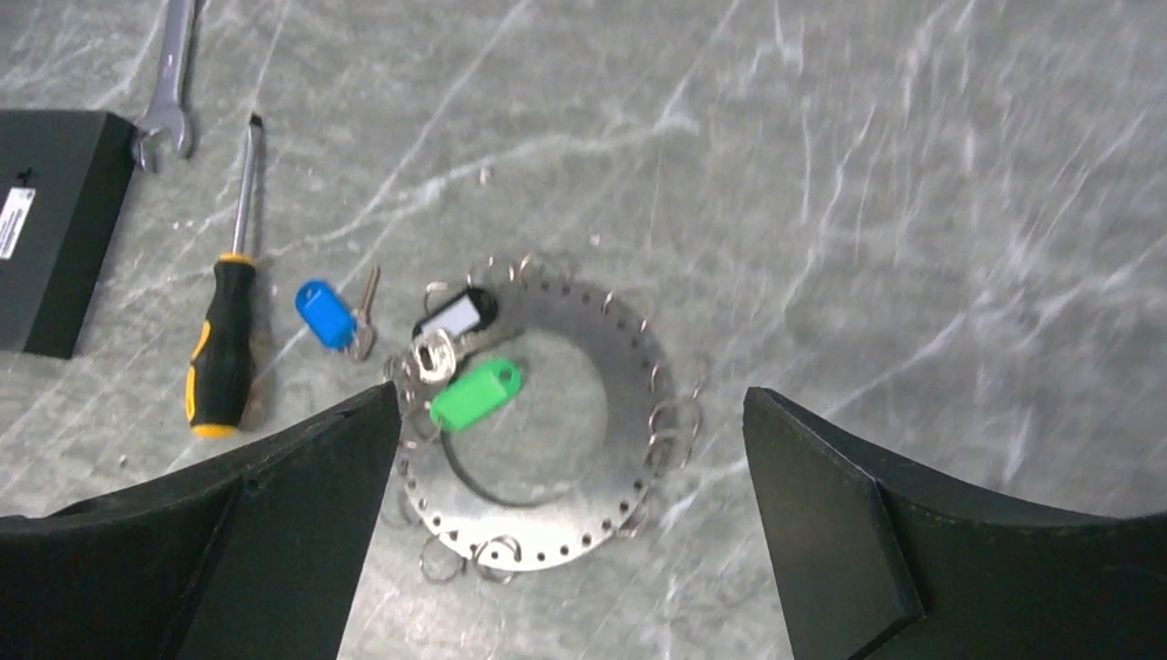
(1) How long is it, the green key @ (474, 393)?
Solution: About 2.0 inches
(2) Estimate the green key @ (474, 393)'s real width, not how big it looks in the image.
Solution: About 0.9 inches
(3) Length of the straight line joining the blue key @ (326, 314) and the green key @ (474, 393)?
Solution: About 4.0 inches
